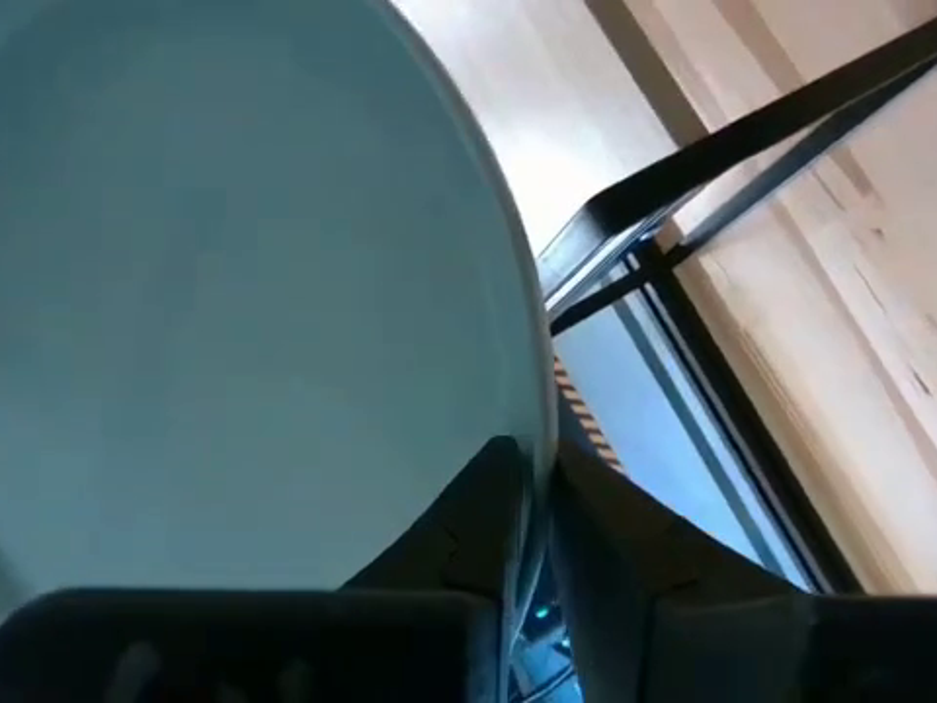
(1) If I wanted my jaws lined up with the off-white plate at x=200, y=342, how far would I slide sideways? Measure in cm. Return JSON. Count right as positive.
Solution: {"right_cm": -7.3}
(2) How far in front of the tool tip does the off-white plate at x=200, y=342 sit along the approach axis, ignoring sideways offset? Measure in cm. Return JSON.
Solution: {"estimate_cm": 3.7}
